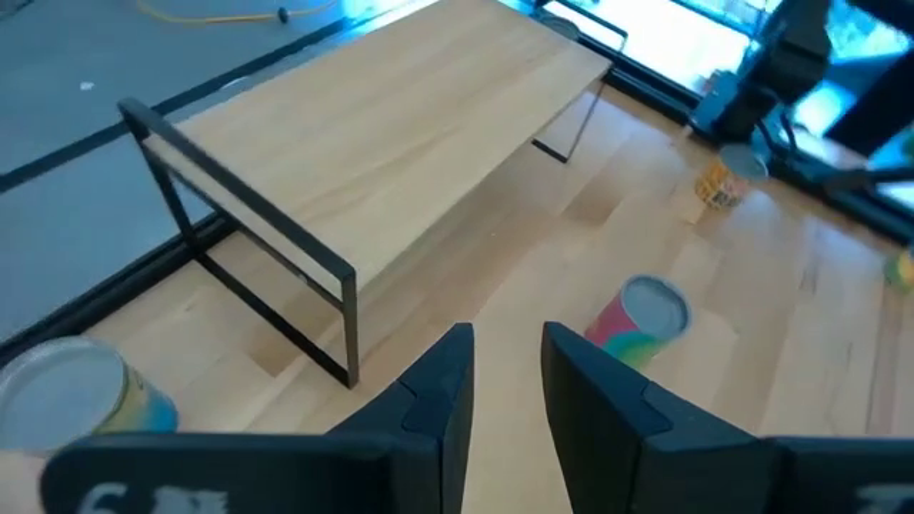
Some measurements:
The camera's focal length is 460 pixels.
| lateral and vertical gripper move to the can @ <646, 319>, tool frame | right 147 millimetres, then down 124 millimetres |
